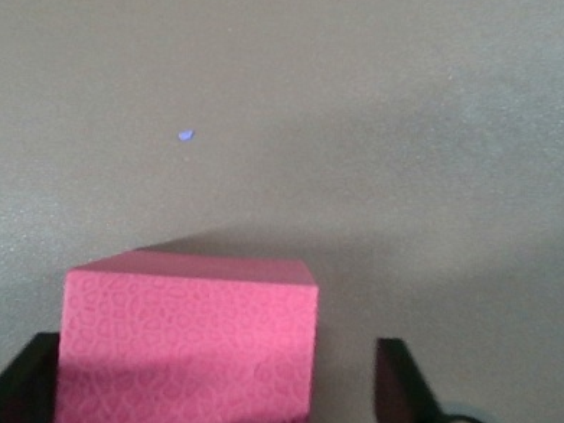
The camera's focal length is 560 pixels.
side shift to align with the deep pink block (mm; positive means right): -6
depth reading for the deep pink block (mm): 129
